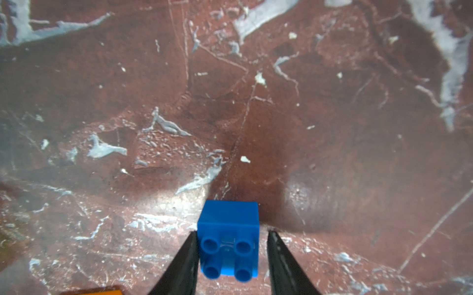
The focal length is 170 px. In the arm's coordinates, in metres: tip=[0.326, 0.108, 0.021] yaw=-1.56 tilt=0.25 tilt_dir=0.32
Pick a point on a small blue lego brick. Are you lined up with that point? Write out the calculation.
Small blue lego brick: pixel (229, 219)
Going straight down, the gripper lands at: (233, 239)
Error right in the image ≈ -0.002 m
Error up in the image ≈ 0.016 m
Image right, in the arm's axes = (cos(yaw), sin(yaw)) = (cos(-1.56), sin(-1.56)) = (0.011, -1.000)
Image up, in the arm's axes = (-sin(yaw), cos(yaw)) = (1.000, 0.011)
Move = error right · image right + error up · image up = -0.002 · (0.011, -1.000) + 0.016 · (1.000, 0.011) = (0.016, 0.002) m
Goal = tip + move = (0.326, 0.108) + (0.016, 0.002) = (0.342, 0.110) m
Distance to move = √(0.016² + 0.002²) = 0.016 m
Lined up (within 0.02 m)? 0.016 < 0.02, so yes
